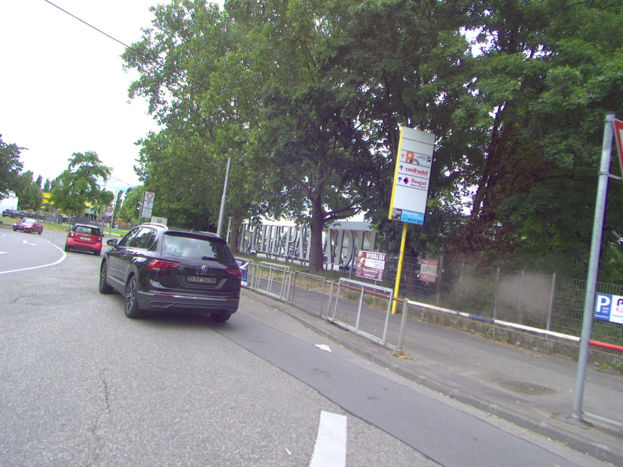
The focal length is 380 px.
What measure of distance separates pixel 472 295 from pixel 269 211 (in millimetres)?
24261

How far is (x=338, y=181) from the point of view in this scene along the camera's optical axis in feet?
61.2

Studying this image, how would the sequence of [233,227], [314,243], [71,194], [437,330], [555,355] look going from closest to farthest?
[555,355] → [437,330] → [314,243] → [233,227] → [71,194]

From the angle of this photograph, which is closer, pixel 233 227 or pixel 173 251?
pixel 173 251

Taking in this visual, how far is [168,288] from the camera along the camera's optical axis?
589cm

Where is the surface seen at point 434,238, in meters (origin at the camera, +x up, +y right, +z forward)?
(-0.19, 4.79, 15.03)

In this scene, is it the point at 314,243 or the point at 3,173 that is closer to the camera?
the point at 314,243

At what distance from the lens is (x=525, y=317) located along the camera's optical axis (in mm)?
9558

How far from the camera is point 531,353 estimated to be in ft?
25.9

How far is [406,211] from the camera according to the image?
423 inches

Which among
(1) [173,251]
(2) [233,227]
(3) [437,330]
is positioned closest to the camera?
(1) [173,251]

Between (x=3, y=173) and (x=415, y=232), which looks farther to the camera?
(x=3, y=173)

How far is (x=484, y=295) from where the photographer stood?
9.54 m

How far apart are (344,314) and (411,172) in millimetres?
4223

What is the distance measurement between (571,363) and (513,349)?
41.0 inches

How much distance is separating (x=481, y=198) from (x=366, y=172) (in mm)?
4072

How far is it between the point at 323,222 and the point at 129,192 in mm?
27548

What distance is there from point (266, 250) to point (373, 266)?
16800 millimetres

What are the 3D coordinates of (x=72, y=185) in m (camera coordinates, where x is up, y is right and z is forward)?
(7.75, -39.75, 64.01)

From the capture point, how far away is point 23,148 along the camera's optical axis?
45.9m

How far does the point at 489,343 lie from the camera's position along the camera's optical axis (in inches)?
337

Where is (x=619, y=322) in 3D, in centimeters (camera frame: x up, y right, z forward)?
(-165, 598, 744)

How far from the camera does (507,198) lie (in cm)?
1152
